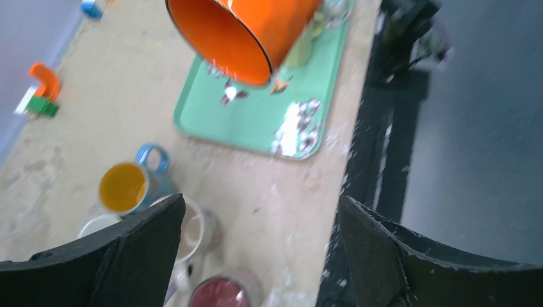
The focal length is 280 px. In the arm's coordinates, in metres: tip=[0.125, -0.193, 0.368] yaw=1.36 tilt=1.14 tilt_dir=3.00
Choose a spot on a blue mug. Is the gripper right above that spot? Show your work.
Blue mug: pixel (134, 185)
Where the gripper would land: (296, 226)
Error right in the image ≈ -0.273 m
Error up in the image ≈ 0.065 m
Image right, in the arm's axes = (cos(yaw), sin(yaw)) = (cos(1.36), sin(1.36)) = (0.209, 0.978)
Image up, in the arm's axes = (-sin(yaw), cos(yaw)) = (-0.978, 0.209)
Move = error right × image right + error up × image up = -0.273 × (0.209, 0.978) + 0.065 × (-0.978, 0.209) = (-0.121, -0.253) m
Target = tip + move = (0.125, -0.193) + (-0.121, -0.253) = (0.004, -0.446) m
Length of the move = √((-0.121)² + (-0.253)²) = 0.280 m
Lined up (within 0.02 m)? 0.280 ≥ 0.02, so no
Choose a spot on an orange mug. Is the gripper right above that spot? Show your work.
Orange mug: pixel (253, 31)
Where the gripper would land: (296, 226)
Error right in the image ≈ -0.004 m
Error up in the image ≈ 0.097 m
Image right, in the arm's axes = (cos(yaw), sin(yaw)) = (cos(1.36), sin(1.36)) = (0.209, 0.978)
Image up, in the arm's axes = (-sin(yaw), cos(yaw)) = (-0.978, 0.209)
Move = error right × image right + error up × image up = -0.004 × (0.209, 0.978) + 0.097 × (-0.978, 0.209) = (-0.096, 0.016) m
Target = tip + move = (0.125, -0.193) + (-0.096, 0.016) = (0.029, -0.177) m
Length of the move = √((-0.096)² + 0.016²) = 0.097 m
Lined up (within 0.02 m)? 0.097 ≥ 0.02, so no
